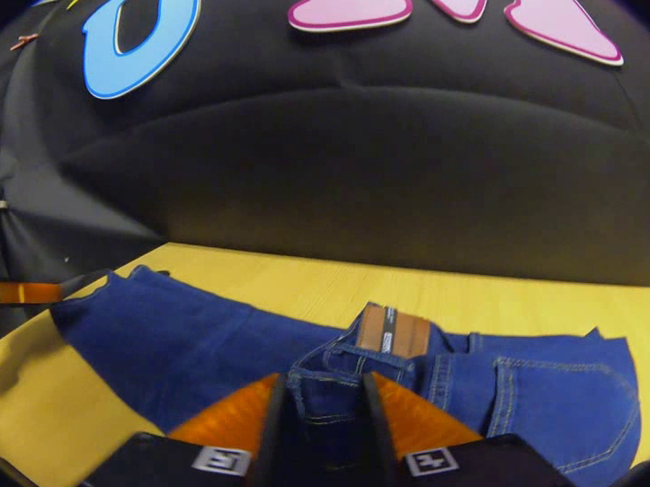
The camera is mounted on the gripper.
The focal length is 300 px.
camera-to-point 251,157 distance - 356 millimeters
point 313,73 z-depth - 255 millimeters
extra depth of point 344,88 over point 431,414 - 171 millimeters
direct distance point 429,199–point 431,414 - 274 millimeters
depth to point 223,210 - 445 millimeters
